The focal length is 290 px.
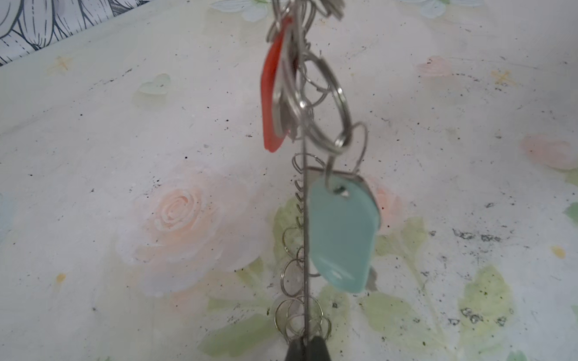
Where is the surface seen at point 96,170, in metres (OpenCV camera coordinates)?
(-0.169, -0.008, 0.272)

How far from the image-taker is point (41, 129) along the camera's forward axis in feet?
1.014

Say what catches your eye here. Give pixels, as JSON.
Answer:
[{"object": "teal tag", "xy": [342, 236]}, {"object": "red-tagged keys", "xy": [269, 85]}, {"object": "dark keyring", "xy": [305, 254]}]

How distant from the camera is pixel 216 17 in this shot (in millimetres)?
398

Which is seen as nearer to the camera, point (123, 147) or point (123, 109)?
point (123, 147)

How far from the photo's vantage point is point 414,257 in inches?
7.73

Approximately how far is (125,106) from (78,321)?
0.198 meters

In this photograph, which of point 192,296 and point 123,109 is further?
point 123,109

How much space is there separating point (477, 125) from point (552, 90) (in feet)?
0.300

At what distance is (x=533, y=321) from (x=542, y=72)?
0.241 m

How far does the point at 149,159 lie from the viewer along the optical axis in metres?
0.273

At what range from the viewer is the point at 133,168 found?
26.9 centimetres

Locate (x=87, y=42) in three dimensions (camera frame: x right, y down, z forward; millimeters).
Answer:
(-251, -161, 391)

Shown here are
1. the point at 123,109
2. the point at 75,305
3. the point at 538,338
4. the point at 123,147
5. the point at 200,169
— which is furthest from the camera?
the point at 123,109

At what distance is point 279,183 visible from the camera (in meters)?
0.243

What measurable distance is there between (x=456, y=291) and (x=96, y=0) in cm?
54.6

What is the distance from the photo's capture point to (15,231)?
24.5 cm

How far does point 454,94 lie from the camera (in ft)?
0.911
